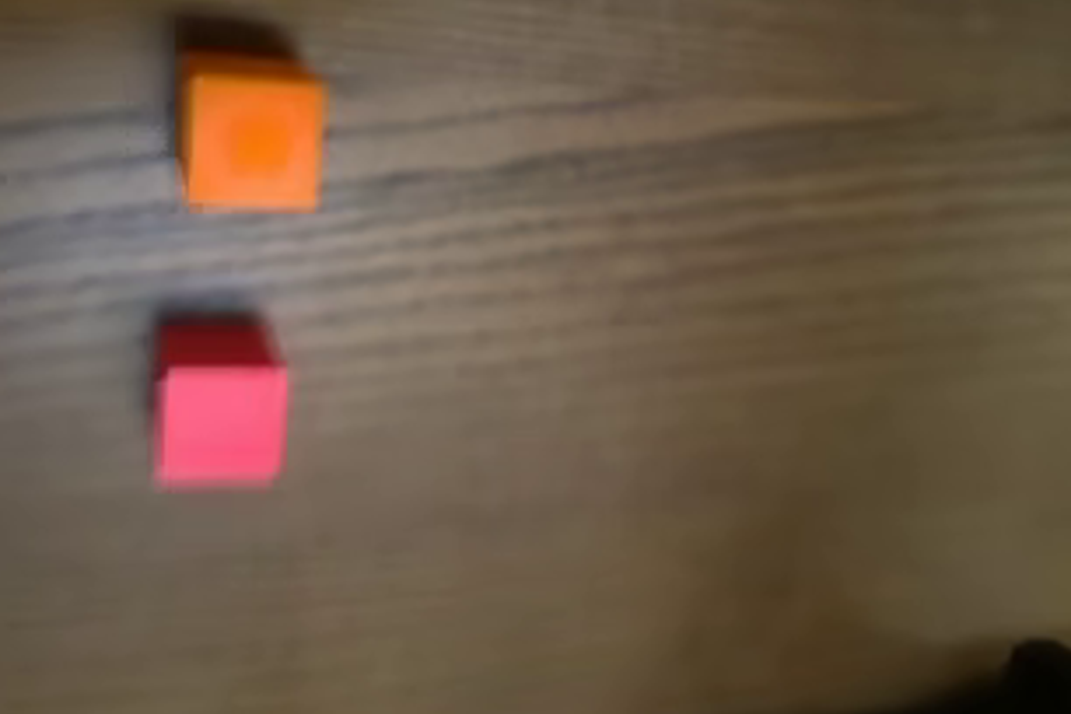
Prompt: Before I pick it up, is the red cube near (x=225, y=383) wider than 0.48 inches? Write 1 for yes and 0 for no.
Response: 1

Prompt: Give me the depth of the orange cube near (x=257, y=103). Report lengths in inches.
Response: 8.5

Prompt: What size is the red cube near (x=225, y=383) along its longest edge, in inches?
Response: 1.5

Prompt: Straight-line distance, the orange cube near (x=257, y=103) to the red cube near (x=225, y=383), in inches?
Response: 2.3

